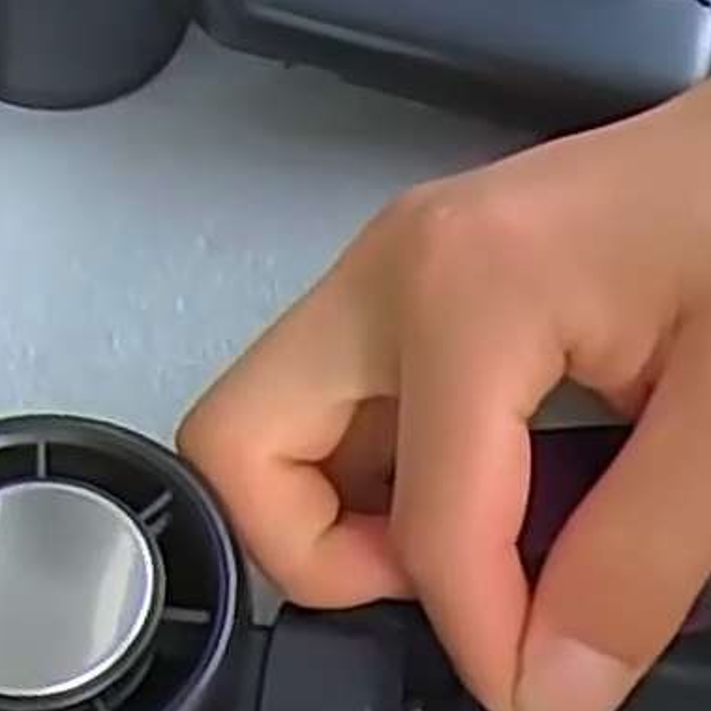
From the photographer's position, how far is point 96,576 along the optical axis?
183 millimetres

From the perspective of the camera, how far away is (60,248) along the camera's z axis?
27.6 cm

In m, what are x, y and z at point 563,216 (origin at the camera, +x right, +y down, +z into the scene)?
(0.029, -0.019, 0.183)

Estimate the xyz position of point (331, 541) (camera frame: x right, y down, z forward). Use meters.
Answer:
(-0.003, 0.027, 0.200)

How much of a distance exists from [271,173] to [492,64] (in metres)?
0.05

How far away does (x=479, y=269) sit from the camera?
0.596 ft

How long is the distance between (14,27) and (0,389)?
69 mm

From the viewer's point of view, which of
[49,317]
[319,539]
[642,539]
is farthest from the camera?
[49,317]

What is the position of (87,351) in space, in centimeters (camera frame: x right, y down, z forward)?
(-5.1, -0.1, 26.4)

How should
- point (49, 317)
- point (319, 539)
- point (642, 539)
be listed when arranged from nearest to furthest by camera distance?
point (642, 539) → point (319, 539) → point (49, 317)

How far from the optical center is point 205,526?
7.57 inches

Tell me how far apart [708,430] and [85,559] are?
8.5cm

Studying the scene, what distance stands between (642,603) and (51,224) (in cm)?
15.2

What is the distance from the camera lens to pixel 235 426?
0.646 feet

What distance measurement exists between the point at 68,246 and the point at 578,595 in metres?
0.14

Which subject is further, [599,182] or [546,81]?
[546,81]

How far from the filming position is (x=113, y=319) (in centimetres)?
26.7

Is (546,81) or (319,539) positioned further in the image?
(546,81)

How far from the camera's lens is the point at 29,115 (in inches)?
11.31

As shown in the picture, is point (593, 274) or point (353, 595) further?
point (353, 595)

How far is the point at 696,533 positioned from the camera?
7.02 inches

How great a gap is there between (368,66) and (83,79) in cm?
5.9

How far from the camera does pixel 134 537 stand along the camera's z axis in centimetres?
18.7
